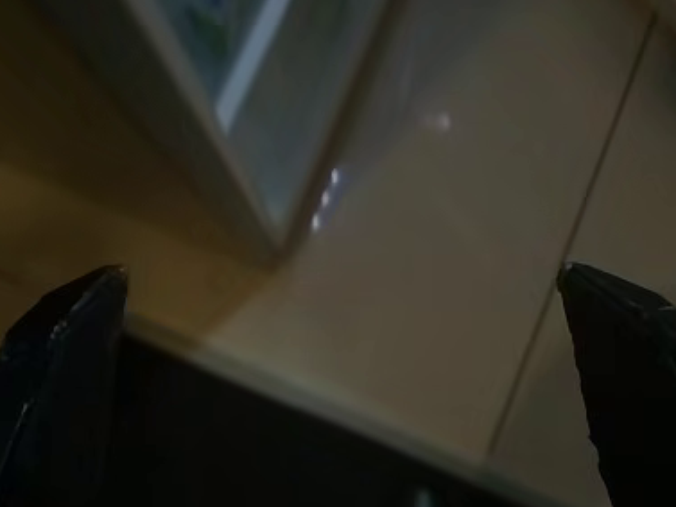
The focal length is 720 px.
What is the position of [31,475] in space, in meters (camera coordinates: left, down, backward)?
(0.031, 0.023, -0.072)

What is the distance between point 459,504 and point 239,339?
0.276 m

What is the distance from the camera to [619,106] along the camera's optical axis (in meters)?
0.782

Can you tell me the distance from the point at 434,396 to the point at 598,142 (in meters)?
0.323

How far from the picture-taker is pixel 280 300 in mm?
753

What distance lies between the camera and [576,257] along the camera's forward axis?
2.485ft

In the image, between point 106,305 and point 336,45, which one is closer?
point 106,305

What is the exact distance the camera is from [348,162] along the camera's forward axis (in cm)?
76.9

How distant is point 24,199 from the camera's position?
79.4 cm

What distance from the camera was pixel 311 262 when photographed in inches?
29.79

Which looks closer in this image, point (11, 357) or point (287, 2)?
point (11, 357)

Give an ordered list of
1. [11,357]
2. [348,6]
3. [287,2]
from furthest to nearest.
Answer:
1. [348,6]
2. [287,2]
3. [11,357]

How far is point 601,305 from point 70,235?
0.763m

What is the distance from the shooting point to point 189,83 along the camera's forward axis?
0.270 m

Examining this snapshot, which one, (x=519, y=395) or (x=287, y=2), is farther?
(x=519, y=395)

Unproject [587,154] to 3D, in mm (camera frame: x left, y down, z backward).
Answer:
(-265, -106, -774)

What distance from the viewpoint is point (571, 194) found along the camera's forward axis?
0.767 meters

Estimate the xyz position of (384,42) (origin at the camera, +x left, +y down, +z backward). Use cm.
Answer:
(-5.1, -23.4, -78.8)

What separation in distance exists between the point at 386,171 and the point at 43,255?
0.392 metres

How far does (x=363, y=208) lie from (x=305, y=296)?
11.1 cm

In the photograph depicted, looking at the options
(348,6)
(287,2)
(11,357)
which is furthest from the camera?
(348,6)

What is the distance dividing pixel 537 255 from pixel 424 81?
0.222 m

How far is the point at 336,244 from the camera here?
758 mm
